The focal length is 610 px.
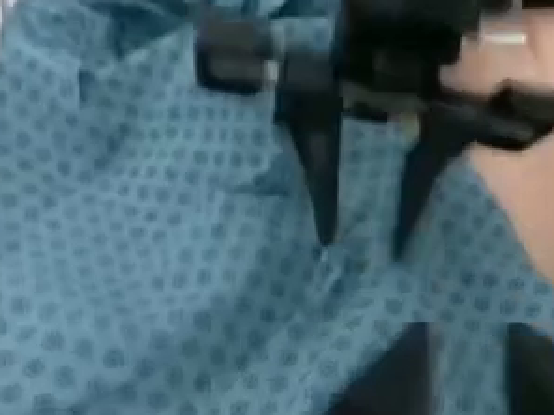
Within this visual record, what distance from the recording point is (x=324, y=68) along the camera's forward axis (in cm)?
29.5

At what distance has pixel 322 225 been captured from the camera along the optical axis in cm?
29.3

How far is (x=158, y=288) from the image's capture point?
361mm

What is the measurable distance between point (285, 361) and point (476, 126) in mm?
155

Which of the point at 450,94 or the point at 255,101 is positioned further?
the point at 255,101

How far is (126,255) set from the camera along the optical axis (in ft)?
1.26

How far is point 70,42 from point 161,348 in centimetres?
23.7

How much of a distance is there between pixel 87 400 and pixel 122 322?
0.05 meters

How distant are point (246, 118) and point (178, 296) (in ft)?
0.42

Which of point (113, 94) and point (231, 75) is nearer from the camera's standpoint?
point (231, 75)

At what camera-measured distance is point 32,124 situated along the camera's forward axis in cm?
42.9

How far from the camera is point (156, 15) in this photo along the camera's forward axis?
480 mm

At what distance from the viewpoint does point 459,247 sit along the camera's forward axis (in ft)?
1.15

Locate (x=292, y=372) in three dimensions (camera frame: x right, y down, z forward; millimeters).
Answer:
(9, 85, 311)

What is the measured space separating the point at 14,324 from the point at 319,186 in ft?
0.55

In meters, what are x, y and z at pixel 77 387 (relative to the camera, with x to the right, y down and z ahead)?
(-0.094, 0.088, 0.315)

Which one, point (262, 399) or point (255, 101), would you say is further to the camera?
point (255, 101)

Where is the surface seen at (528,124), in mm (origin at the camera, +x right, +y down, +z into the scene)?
(126, -43, 291)

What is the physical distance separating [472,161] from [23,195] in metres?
0.28

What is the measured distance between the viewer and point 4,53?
44.2 centimetres

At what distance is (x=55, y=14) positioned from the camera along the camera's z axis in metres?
0.47
